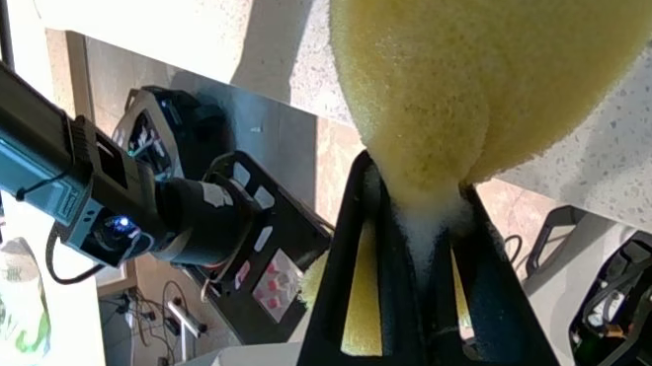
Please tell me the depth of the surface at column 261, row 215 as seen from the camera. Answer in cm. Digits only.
66.1
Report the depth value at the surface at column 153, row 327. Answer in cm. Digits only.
327.9
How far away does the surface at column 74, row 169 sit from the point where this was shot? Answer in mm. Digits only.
505
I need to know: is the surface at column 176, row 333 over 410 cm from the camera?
No.
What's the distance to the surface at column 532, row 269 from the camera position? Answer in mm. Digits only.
1162
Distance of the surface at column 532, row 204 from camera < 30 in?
No.
